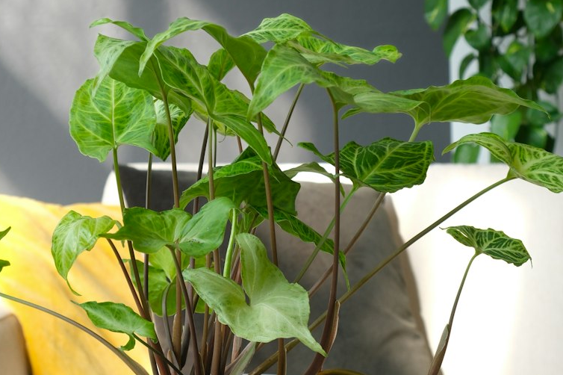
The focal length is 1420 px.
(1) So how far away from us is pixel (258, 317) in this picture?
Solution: 0.82 m
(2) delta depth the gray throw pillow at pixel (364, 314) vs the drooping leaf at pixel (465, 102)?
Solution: 0.90 m
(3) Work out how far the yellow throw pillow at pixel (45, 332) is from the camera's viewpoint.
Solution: 1.66 m
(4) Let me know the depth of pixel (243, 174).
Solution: 0.94 m
